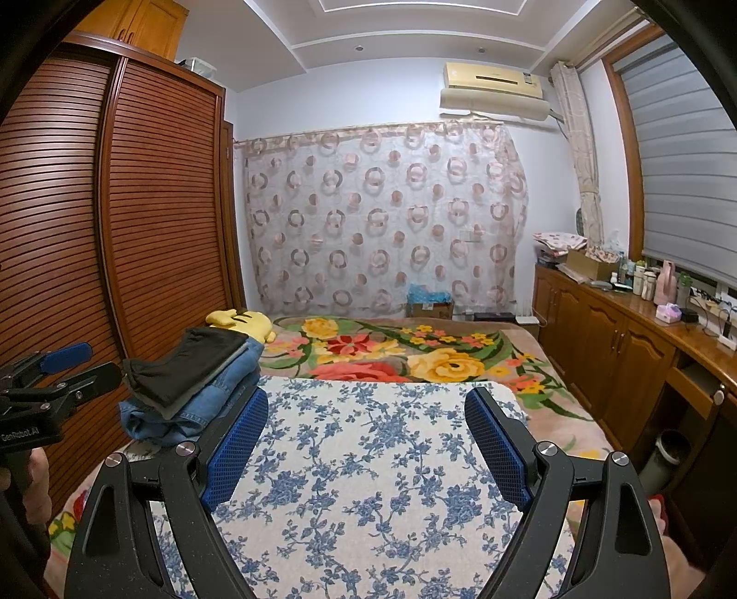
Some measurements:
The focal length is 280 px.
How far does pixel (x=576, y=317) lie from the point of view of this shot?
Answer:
around 138 cm
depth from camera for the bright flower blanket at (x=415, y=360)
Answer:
around 115 cm
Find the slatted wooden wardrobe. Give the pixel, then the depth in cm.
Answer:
(x=115, y=231), 67 cm
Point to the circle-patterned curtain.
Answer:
(x=383, y=221)
